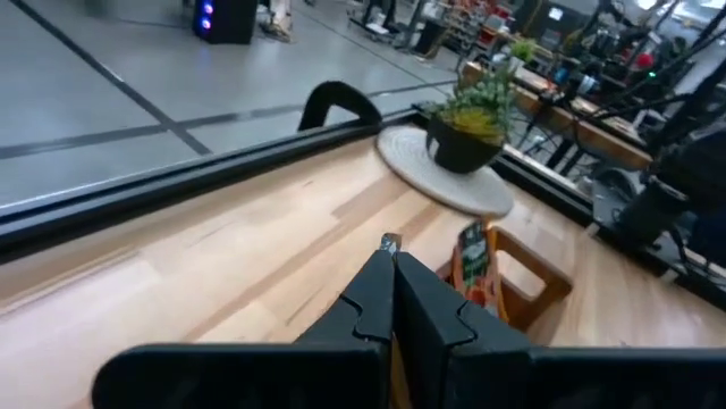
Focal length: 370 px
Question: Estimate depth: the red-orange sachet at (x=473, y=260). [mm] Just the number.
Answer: 247

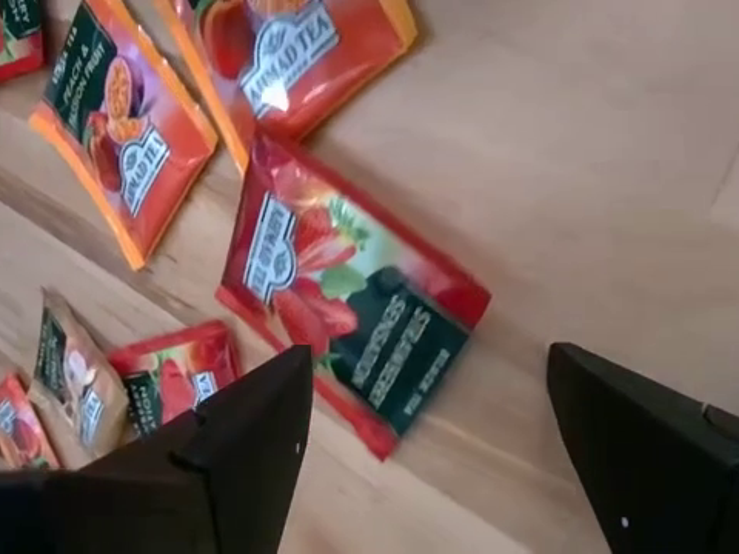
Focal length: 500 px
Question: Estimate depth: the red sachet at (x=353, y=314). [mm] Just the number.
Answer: 132

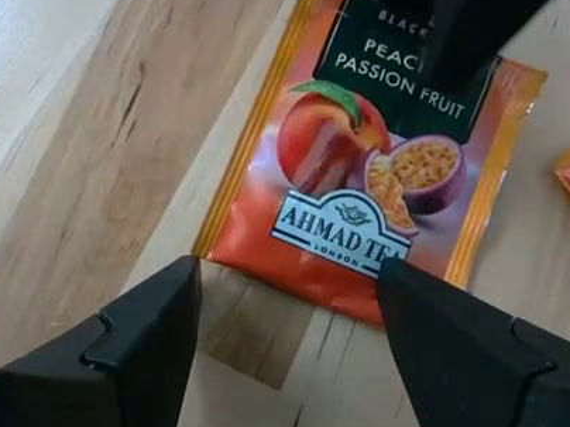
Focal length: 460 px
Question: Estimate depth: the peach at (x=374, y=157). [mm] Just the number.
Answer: 109

